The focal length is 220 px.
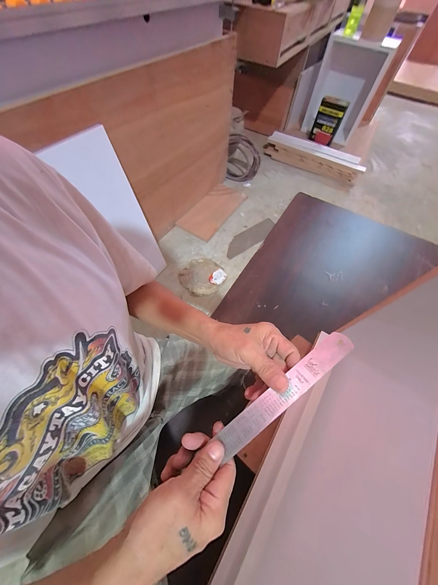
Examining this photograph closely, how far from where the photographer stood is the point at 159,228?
1043 mm

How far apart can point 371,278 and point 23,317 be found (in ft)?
3.767

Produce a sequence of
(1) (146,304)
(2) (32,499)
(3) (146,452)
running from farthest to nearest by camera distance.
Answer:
(3) (146,452) → (1) (146,304) → (2) (32,499)

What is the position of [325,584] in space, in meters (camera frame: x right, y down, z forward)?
(0.212, 0.579, 0.428)

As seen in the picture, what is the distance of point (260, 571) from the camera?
0.435m

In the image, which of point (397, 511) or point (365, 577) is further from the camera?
point (397, 511)

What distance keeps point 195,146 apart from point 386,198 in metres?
1.159

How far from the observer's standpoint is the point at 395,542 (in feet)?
1.511

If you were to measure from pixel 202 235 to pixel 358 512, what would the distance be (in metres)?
1.093

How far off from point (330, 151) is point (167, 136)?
3.601ft

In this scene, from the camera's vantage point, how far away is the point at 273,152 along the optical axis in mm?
1493

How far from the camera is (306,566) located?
1.473 ft

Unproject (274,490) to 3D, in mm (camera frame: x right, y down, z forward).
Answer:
(138, 496, 543)

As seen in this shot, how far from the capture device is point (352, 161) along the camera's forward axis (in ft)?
4.297

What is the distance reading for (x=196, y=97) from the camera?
0.822 meters

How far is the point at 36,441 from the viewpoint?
19.1cm

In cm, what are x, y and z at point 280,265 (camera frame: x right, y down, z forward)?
(29.9, -13.1, 105.3)

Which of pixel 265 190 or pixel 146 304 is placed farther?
pixel 265 190

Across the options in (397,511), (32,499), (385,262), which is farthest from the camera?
(385,262)

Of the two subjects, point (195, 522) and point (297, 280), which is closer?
point (195, 522)

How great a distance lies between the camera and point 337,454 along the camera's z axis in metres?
0.588

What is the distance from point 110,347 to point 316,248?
1083 millimetres

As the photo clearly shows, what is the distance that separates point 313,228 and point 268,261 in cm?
35.7
